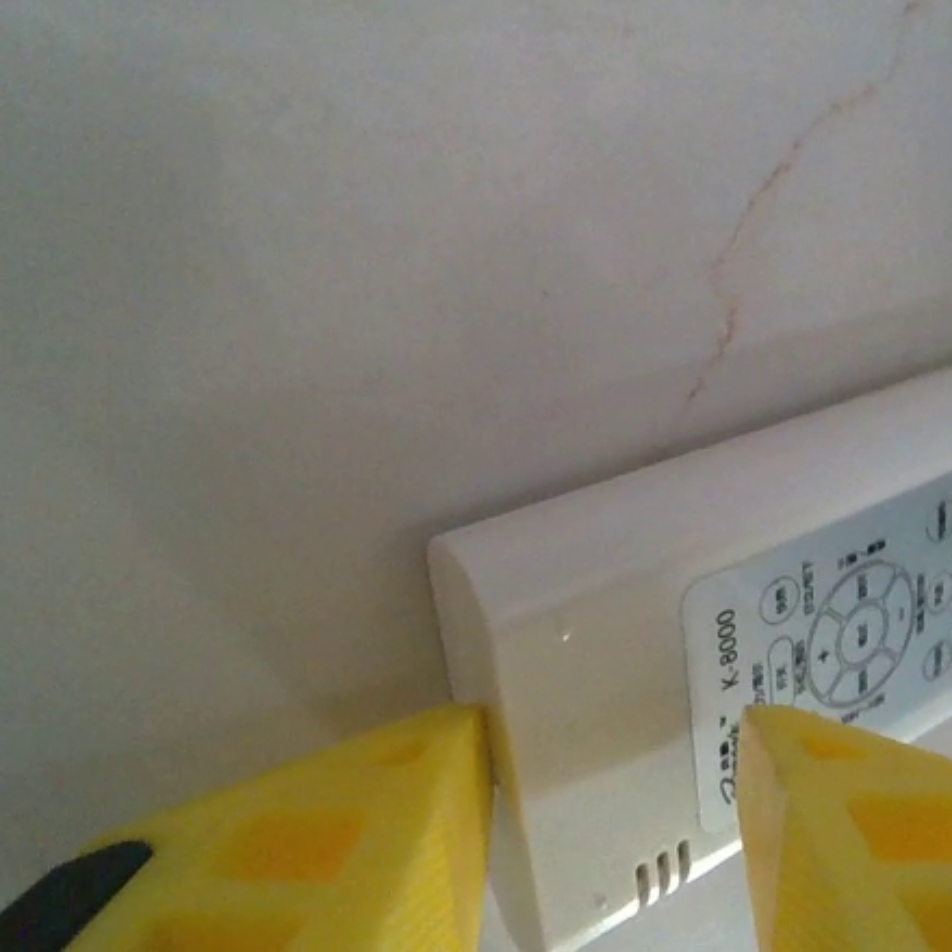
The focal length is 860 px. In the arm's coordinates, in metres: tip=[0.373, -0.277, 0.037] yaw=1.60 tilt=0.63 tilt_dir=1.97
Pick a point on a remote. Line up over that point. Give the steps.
Remote: pixel (818, 562)
Going straight down, the gripper lands at: (616, 747)
Offset right in the image ≈ 0.029 m
Offset up in the image ≈ 0.015 m
Image right, in the arm's axes = (cos(yaw), sin(yaw)) = (cos(1.60), sin(1.60)) = (-0.029, 1.000)
Image up, in the arm's axes = (-sin(yaw), cos(yaw)) = (-1.000, -0.029)
Move = offset right · image right + offset up · image up = 0.029 · (-0.029, 1.000) + 0.015 · (-1.000, -0.029) = (-0.016, 0.029) m
Goal = tip + move = (0.373, -0.277) + (-0.016, 0.029) = (0.357, -0.248) m
Distance to move = √((-0.016)² + 0.029²) = 0.033 m
Lined up already (within 0.02 m)? 0.033 ≥ 0.02, so no
